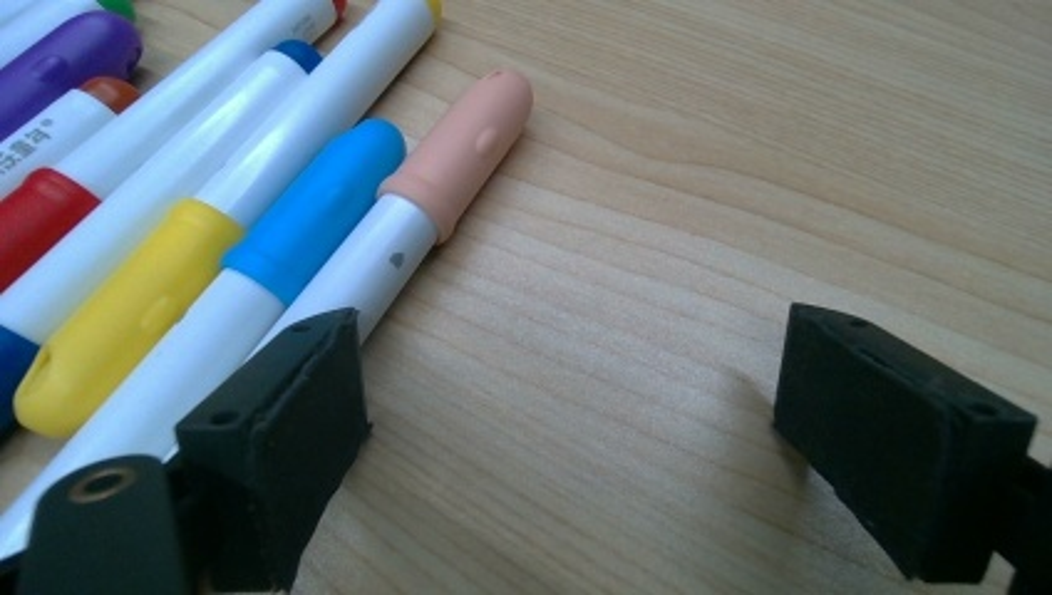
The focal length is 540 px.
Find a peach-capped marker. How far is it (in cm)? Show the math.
Position in the image: (432, 187)
Endpoints: (379, 201), (432, 242)
Size in pixels = sqrt((432 - 379)^2 + (242 - 201)^2) = 67 px
Actual size: about 1.3 cm
Depth = focal length * actual size / size in pixels = 540 * 1.3 / 67 = 10.5 cm
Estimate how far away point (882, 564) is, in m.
0.090
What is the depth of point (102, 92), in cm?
11.9
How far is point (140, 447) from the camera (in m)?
0.073
